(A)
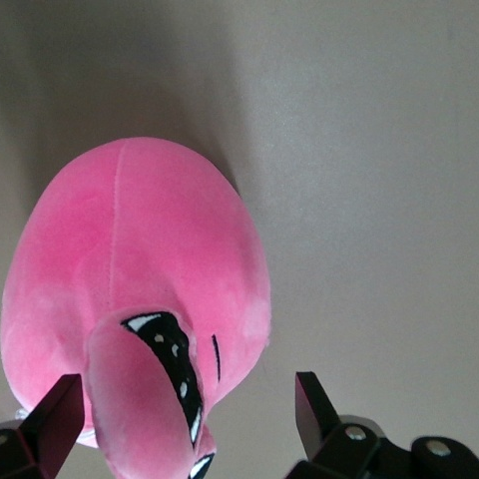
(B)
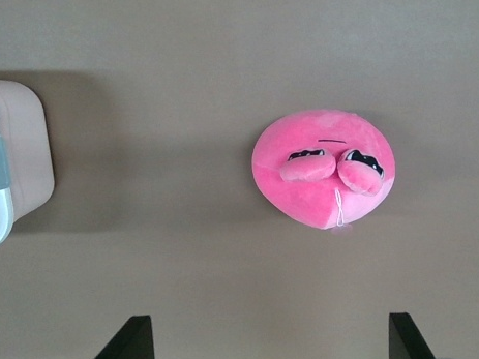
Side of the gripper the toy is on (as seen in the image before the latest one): left
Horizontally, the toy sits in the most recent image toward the right.
